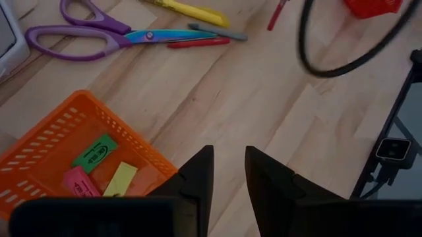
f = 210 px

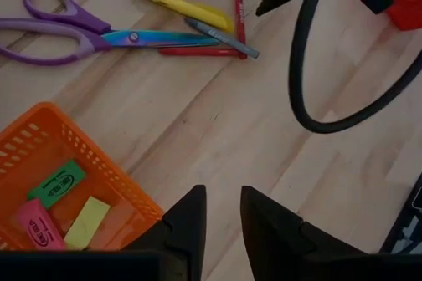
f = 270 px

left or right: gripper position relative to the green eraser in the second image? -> right
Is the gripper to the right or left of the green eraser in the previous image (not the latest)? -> right
